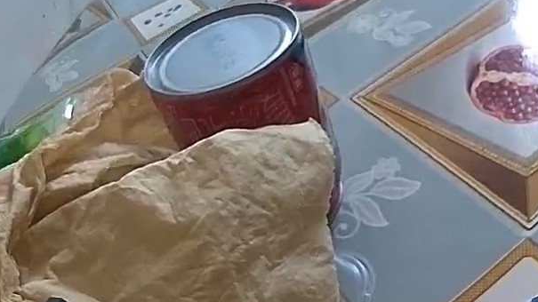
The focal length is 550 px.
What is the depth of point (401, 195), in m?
0.24
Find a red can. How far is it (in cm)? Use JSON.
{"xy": [237, 65], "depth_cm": 19.4}
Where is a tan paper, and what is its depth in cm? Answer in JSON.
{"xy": [193, 261], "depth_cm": 15.4}
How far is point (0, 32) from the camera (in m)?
0.48
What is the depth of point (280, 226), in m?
0.17
